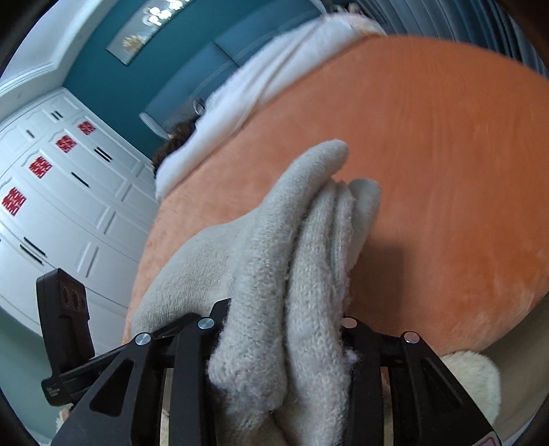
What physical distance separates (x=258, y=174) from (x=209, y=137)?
0.609m

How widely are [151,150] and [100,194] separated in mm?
812

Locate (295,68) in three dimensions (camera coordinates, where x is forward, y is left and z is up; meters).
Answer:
(0.866, -0.094, 0.843)

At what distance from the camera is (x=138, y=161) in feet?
5.978

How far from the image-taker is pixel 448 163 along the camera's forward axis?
21.8 cm

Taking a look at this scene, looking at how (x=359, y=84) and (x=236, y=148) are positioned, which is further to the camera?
(x=236, y=148)

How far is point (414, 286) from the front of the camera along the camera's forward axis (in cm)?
18.6

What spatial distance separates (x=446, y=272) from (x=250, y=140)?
0.763m

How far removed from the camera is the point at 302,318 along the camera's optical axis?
7.2cm

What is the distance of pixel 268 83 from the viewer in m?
0.887

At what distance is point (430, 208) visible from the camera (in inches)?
8.38

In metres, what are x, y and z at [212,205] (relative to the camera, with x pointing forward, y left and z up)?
(0.631, 0.200, 0.077)

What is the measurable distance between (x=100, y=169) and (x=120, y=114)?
67.3cm

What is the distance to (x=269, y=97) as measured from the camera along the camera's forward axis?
3.005 ft

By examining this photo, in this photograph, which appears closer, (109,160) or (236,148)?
(236,148)

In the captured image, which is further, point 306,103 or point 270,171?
point 306,103

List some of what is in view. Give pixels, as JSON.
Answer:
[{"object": "fluffy cream rug", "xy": [470, 384]}]

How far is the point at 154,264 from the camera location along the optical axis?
707 mm
